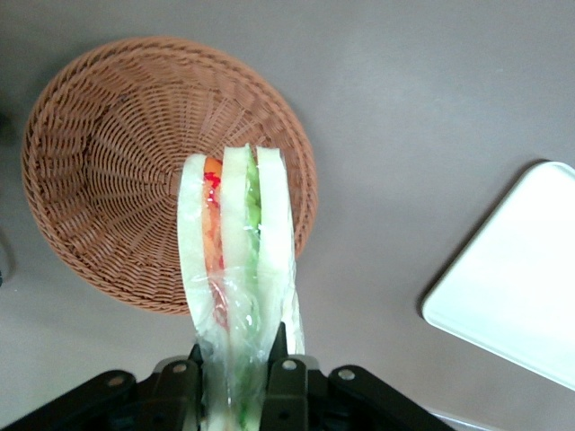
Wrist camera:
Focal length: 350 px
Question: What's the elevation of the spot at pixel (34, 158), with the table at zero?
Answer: roughly 2.1 inches

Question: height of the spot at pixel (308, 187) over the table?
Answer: roughly 2.2 inches

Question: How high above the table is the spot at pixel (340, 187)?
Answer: roughly 0.0 inches

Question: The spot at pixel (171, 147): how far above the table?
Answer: roughly 0.6 inches

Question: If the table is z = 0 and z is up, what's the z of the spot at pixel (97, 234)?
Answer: roughly 0.9 inches

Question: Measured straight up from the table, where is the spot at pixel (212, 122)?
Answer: roughly 0.6 inches

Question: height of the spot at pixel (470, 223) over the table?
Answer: roughly 0.0 inches

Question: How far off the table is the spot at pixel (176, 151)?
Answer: roughly 0.6 inches

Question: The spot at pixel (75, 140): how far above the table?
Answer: roughly 0.9 inches

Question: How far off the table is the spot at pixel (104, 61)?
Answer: roughly 2.2 inches

